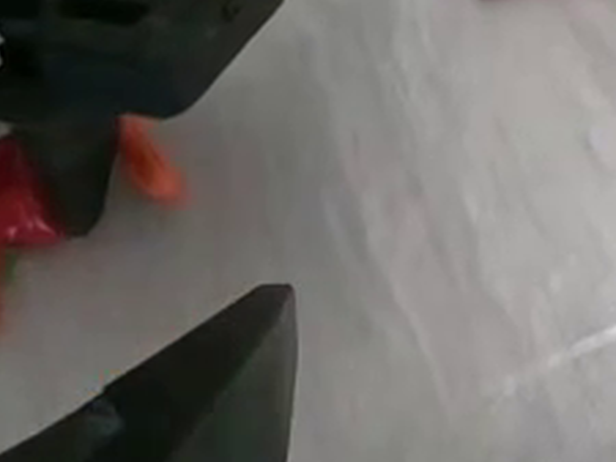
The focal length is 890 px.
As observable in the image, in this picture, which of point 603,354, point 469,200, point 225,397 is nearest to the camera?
point 225,397

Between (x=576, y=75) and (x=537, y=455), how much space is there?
0.346 ft

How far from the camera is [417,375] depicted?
24.0 cm

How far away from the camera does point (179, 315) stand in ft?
0.88

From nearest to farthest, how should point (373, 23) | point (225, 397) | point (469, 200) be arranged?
1. point (225, 397)
2. point (469, 200)
3. point (373, 23)

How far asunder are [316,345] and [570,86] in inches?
4.05

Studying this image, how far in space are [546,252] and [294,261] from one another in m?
0.07

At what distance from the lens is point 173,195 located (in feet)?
0.89

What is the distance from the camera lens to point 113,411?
0.07m

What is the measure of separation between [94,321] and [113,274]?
0.049ft

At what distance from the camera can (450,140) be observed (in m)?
0.26

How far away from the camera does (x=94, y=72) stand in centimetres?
18.5

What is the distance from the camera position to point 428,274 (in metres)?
0.25

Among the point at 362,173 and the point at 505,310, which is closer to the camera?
the point at 505,310

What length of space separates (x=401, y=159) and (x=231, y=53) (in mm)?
79

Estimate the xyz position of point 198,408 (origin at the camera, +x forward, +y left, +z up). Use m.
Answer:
(0.074, 0.009, -0.014)

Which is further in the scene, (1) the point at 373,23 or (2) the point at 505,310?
(1) the point at 373,23

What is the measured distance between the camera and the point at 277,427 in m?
0.10

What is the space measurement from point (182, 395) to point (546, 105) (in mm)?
195

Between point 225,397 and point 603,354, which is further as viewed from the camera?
point 603,354

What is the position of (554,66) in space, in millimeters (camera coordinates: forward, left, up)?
(251, -72, 47)

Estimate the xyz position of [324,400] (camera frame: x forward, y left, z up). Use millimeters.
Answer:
(247, -5, -46)

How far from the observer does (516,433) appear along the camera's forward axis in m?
0.23
